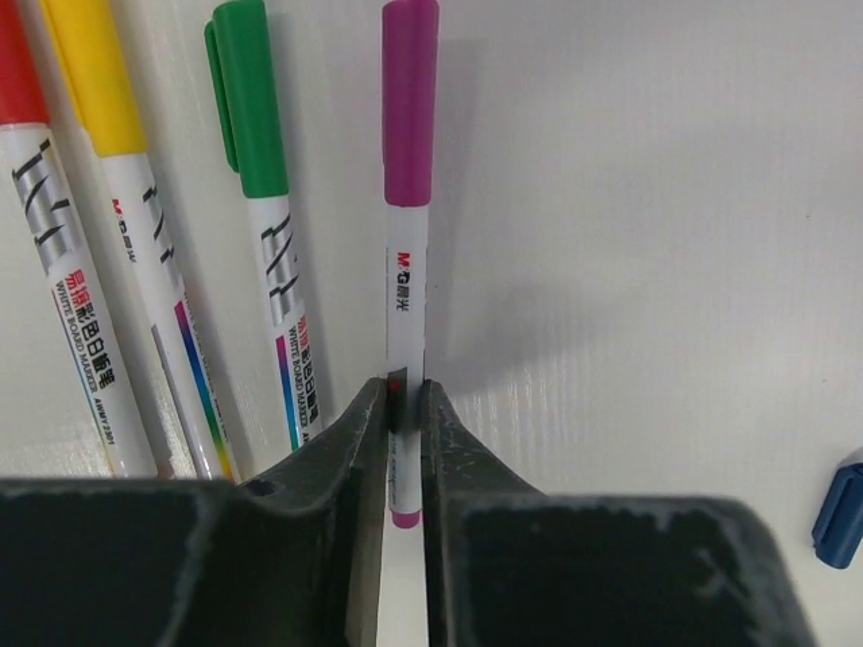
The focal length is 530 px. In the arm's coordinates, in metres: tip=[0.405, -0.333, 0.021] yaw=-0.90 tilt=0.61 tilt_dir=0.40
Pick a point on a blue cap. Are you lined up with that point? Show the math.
Blue cap: pixel (838, 533)
Where the gripper would land if lowered vertically: (430, 384)
Gap right in the picture ≈ 0.152 m
Gap up in the picture ≈ -0.069 m
Picture right, in the arm's axes = (cos(yaw), sin(yaw)) = (cos(-0.90), sin(-0.90)) = (0.622, -0.783)
Picture up, in the arm's axes = (-sin(yaw), cos(yaw)) = (0.783, 0.622)
Move = gap right · picture right + gap up · picture up = 0.152 · (0.622, -0.783) + (-0.069) · (0.783, 0.622) = (0.041, -0.162) m
Goal = tip + move = (0.405, -0.333) + (0.041, -0.162) = (0.446, -0.495) m
Length of the move = √(0.041² + (-0.162)²) = 0.167 m
Lined up (within 0.02 m)? 0.167 ≥ 0.02, so no
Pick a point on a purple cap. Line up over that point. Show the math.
Purple cap: pixel (409, 19)
Where the gripper would land if lowered vertically: (430, 384)
Gap right in the picture ≈ -0.008 m
Gap up in the picture ≈ 0.090 m
Picture right, in the arm's axes = (cos(yaw), sin(yaw)) = (cos(-0.90), sin(-0.90)) = (0.622, -0.783)
Picture up, in the arm's axes = (-sin(yaw), cos(yaw)) = (0.783, 0.622)
Move = gap right · picture right + gap up · picture up = -0.008 · (0.622, -0.783) + 0.090 · (0.783, 0.622) = (0.065, 0.062) m
Goal = tip + move = (0.405, -0.333) + (0.065, 0.062) = (0.470, -0.271) m
Length of the move = √(0.065² + 0.062²) = 0.090 m
Already lined up (within 0.02 m)? 0.090 ≥ 0.02, so no
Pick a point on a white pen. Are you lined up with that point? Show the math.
White pen: pixel (41, 182)
Where the gripper would land if lowered vertically: (430, 384)
Gap right in the picture ≈ -0.090 m
Gap up in the picture ≈ 0.059 m
Picture right, in the arm's axes = (cos(yaw), sin(yaw)) = (cos(-0.90), sin(-0.90)) = (0.622, -0.783)
Picture up, in the arm's axes = (-sin(yaw), cos(yaw)) = (0.783, 0.622)
Move = gap right · picture right + gap up · picture up = -0.090 · (0.622, -0.783) + 0.059 · (0.783, 0.622) = (-0.010, 0.107) m
Goal = tip + move = (0.405, -0.333) + (-0.010, 0.107) = (0.395, -0.226) m
Length of the move = √((-0.010)² + 0.107²) = 0.107 m
Lined up (within 0.02 m)? 0.107 ≥ 0.02, so no
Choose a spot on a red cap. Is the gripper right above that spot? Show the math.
Red cap: pixel (22, 101)
Where the gripper would land if lowered vertically: (430, 384)
Gap right in the picture ≈ -0.091 m
Gap up in the picture ≈ 0.076 m
Picture right, in the arm's axes = (cos(yaw), sin(yaw)) = (cos(-0.90), sin(-0.90)) = (0.622, -0.783)
Picture up, in the arm's axes = (-sin(yaw), cos(yaw)) = (0.783, 0.622)
Move = gap right · picture right + gap up · picture up = -0.091 · (0.622, -0.783) + 0.076 · (0.783, 0.622) = (0.003, 0.119) m
Goal = tip + move = (0.405, -0.333) + (0.003, 0.119) = (0.408, -0.214) m
Length of the move = √(0.003² + 0.119²) = 0.119 m
Lined up (within 0.02 m)? 0.119 ≥ 0.02, so no
